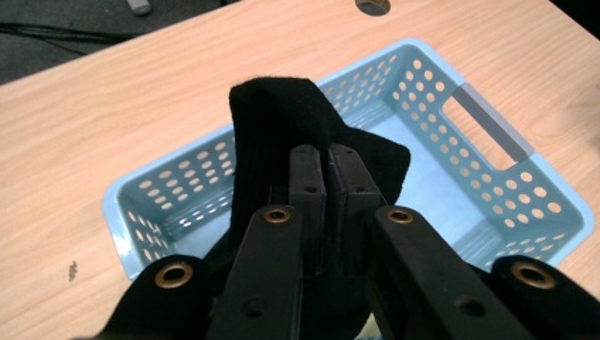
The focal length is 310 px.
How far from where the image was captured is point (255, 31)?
381mm

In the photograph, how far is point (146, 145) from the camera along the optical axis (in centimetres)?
31.0

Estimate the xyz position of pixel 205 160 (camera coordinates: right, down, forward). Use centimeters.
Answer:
(-7.5, -0.8, 24.3)

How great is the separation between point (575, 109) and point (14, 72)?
1.515m

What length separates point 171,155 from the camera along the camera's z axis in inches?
8.58

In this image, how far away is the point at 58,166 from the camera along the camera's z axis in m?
0.293

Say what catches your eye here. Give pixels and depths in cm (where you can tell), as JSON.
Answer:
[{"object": "basket", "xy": [495, 184], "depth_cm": 28.0}, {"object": "cloth", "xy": [273, 118]}]

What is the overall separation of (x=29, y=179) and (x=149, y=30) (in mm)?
1103

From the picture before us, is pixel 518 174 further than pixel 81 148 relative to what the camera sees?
No

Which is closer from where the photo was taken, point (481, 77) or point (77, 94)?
point (77, 94)

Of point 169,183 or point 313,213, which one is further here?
point 169,183

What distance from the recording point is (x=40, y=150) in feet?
0.977

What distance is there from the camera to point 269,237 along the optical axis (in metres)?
0.068

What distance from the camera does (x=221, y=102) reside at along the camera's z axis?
0.337m

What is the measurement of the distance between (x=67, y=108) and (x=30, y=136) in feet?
0.140

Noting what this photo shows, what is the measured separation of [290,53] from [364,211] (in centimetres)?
32.9

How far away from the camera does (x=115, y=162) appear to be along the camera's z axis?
0.300m

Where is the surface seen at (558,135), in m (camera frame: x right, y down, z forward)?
(0.306, -0.042, 0.361)
